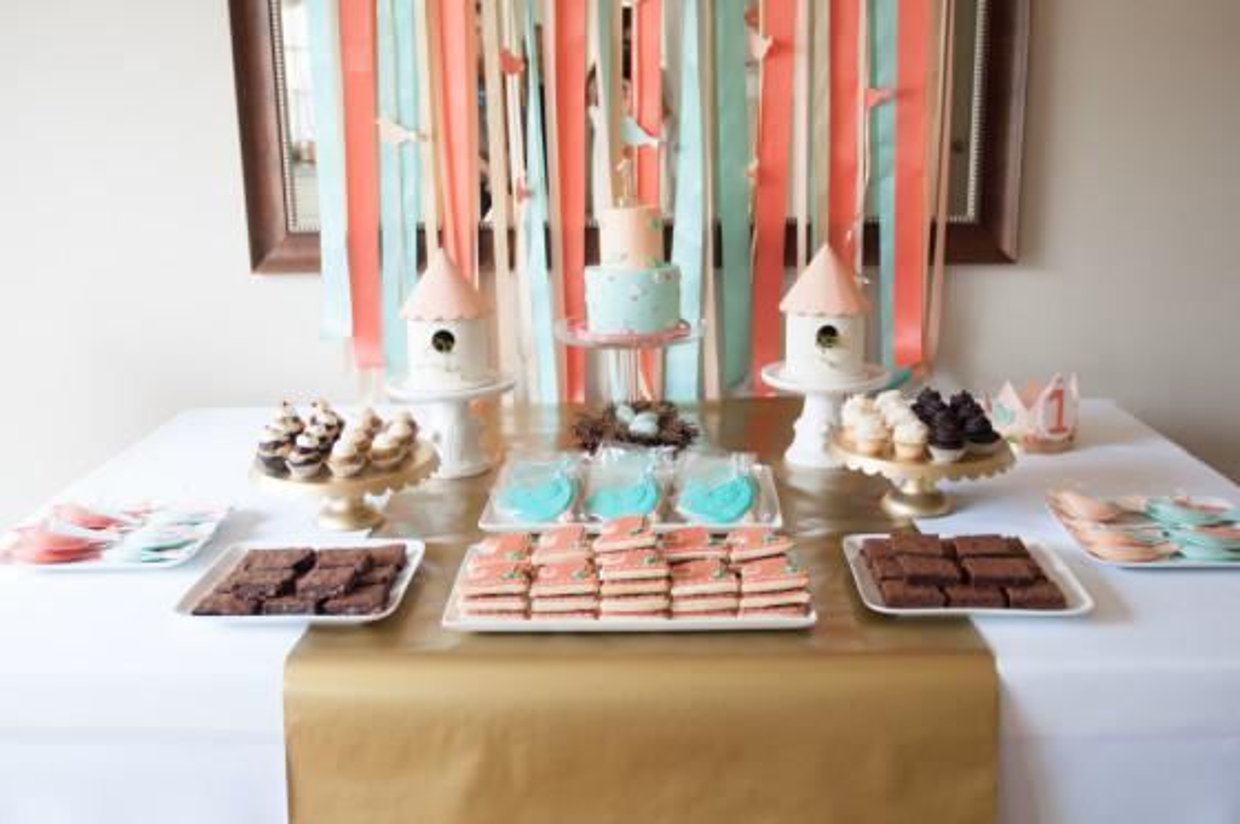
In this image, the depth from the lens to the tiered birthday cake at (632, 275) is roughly 88.9 inches.
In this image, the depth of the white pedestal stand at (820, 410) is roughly 90.4 inches.
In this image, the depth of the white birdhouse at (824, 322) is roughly 87.8 inches.
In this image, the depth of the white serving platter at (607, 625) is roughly 70.8 inches.
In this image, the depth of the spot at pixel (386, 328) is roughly 105.2 inches.
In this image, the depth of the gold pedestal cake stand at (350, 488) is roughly 79.3 inches.
